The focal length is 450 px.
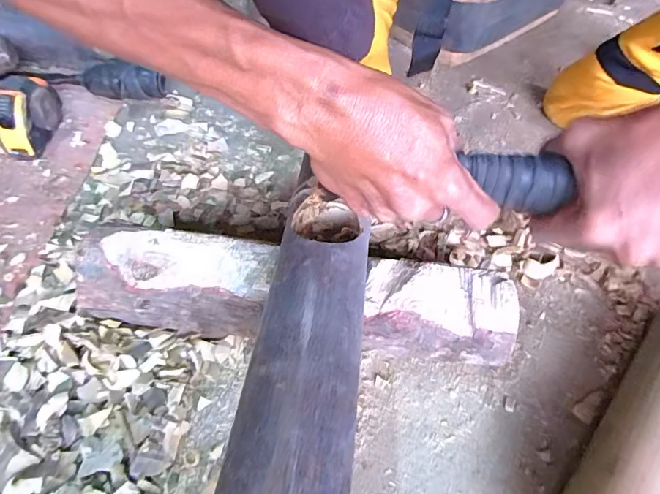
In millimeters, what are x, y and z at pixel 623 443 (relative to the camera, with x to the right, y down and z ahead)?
(187, 126, 285)

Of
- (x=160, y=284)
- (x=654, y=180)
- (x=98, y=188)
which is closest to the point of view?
(x=654, y=180)

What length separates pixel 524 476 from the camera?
0.311 m

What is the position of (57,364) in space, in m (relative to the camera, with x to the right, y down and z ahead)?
(-0.195, 0.084, 0.326)

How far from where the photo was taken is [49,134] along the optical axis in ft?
1.479

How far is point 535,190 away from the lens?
253 millimetres

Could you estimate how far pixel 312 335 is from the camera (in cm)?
23.6

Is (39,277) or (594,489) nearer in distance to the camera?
(594,489)

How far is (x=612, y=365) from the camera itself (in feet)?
1.168

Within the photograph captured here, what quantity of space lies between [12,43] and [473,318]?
21.36 inches

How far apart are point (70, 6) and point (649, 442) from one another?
40.7 centimetres

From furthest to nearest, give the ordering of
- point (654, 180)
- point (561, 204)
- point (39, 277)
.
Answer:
point (39, 277) → point (561, 204) → point (654, 180)

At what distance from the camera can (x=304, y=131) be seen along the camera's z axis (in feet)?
0.781

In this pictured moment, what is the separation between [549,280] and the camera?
399 mm

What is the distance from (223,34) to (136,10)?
0.145 feet

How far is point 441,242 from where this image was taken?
1.338 ft

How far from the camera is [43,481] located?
28.5 centimetres

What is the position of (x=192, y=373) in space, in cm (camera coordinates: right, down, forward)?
(-10.2, 9.4, 33.6)

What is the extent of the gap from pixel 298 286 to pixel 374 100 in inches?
4.34

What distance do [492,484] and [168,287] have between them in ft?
0.850

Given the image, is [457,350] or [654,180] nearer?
[654,180]

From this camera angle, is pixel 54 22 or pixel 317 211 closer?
pixel 54 22
